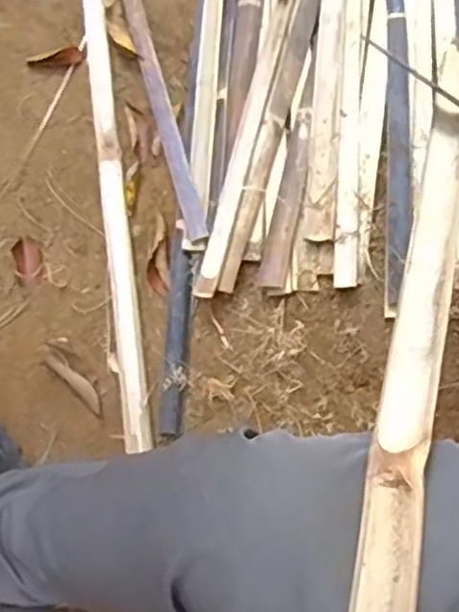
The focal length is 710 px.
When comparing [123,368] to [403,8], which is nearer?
[123,368]

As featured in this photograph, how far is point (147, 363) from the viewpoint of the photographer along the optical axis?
94.3cm

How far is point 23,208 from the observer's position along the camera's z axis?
3.383 feet

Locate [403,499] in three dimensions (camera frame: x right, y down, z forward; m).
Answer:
(0.112, 0.125, 0.446)

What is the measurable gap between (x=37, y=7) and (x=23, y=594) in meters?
0.853

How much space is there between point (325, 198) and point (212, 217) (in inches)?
6.26

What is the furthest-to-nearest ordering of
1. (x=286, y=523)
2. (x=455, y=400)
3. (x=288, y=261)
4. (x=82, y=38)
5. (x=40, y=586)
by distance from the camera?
(x=82, y=38), (x=288, y=261), (x=455, y=400), (x=40, y=586), (x=286, y=523)

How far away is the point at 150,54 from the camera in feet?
3.536

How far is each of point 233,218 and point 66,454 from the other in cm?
37.6

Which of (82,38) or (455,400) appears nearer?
(455,400)

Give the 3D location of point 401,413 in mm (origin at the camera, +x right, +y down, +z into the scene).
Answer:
(119, 74, 479)

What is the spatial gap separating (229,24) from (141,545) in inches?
32.92

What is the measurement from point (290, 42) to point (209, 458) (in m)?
0.782

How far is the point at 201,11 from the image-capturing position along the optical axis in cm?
110.7

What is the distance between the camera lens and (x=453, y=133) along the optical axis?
632mm

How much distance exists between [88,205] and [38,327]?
18.6 centimetres

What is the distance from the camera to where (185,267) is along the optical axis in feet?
3.217

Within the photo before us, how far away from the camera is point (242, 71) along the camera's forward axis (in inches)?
41.83

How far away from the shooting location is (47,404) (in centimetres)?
95.5

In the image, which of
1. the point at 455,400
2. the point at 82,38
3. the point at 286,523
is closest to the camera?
the point at 286,523

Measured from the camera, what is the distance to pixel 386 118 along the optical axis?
1.003 metres

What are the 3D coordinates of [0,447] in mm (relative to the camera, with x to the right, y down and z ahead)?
(-276, 173, 914)
